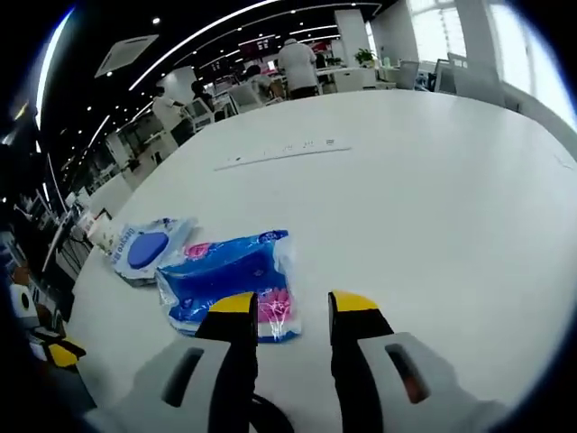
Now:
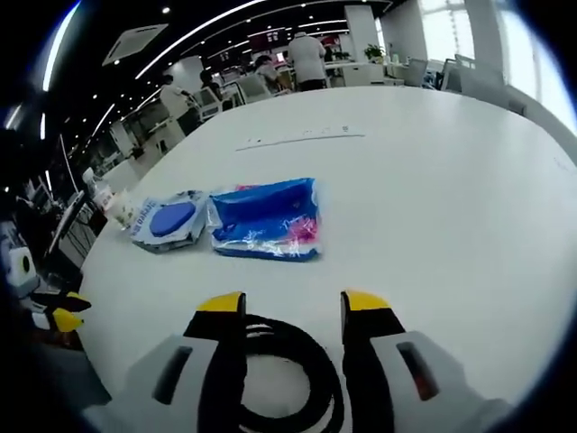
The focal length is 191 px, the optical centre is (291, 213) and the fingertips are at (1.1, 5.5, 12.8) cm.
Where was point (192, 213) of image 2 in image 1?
[165, 245]
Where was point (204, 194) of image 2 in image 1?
[177, 223]
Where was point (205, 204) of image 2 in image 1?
[176, 235]
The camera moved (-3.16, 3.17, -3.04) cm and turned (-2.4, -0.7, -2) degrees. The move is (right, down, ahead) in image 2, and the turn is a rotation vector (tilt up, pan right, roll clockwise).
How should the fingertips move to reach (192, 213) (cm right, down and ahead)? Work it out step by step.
Match in image 1: (165, 245)
Lens distortion: too large to triangulate
Estimated depth ≈ 27.3 cm
Right of the camera ≈ -15.6 cm
Down from the camera ≈ -0.1 cm
Offset = (right, down, depth) - fingertips = (-15.6, -0.1, 27.3) - (1.1, 5.5, 12.8) = (-16.7, -5.6, 14.5) cm
Between the fingers? no
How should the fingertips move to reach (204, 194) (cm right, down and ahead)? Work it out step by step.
Match in image 1: (177, 223)
Lens distortion: too large to triangulate
Estimated depth ≈ 29.9 cm
Right of the camera ≈ -14.8 cm
Down from the camera ≈ -3.3 cm
Offset = (right, down, depth) - fingertips = (-14.8, -3.3, 29.9) - (1.1, 5.5, 12.8) = (-15.9, -8.8, 17.1) cm
Between the fingers? no
